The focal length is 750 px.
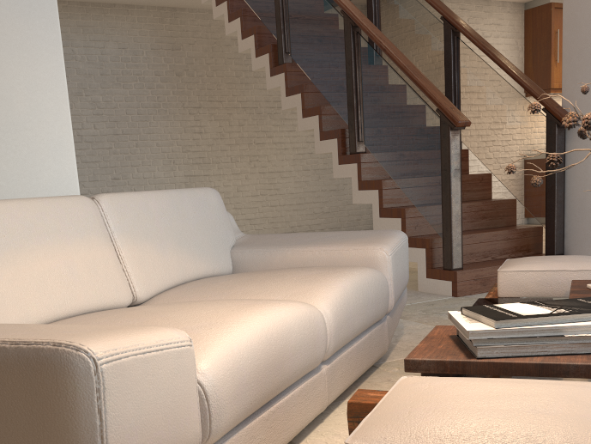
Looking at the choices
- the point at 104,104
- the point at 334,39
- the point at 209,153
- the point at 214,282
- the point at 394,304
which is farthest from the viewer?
the point at 209,153

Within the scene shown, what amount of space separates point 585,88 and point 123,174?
7.66 meters

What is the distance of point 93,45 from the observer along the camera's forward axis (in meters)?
8.98

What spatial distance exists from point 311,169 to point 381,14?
390cm

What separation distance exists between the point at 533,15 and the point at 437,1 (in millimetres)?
4459

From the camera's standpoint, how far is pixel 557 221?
504 centimetres

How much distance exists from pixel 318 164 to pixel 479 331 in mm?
9019

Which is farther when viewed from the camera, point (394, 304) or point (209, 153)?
point (209, 153)

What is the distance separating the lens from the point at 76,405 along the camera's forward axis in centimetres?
120

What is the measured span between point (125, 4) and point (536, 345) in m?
8.52

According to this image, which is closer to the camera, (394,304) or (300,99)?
(394,304)

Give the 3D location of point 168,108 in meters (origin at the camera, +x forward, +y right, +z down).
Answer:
(9.41, -1.54, -1.34)

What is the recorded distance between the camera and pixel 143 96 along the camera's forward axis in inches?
365

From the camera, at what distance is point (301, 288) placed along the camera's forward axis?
2394 mm

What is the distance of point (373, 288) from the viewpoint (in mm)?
2734

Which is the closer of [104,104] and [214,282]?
[214,282]

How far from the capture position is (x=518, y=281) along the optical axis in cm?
265

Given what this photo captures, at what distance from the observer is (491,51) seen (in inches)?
217

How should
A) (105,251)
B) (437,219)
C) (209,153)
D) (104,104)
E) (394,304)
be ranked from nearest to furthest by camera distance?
1. (105,251)
2. (394,304)
3. (437,219)
4. (104,104)
5. (209,153)

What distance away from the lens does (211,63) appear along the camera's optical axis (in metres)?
9.68

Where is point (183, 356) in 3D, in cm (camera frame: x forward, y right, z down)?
(146, -22, 27)

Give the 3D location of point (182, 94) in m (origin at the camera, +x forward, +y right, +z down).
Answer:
(9.50, -1.38, -1.52)

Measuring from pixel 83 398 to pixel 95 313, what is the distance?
3.30 ft
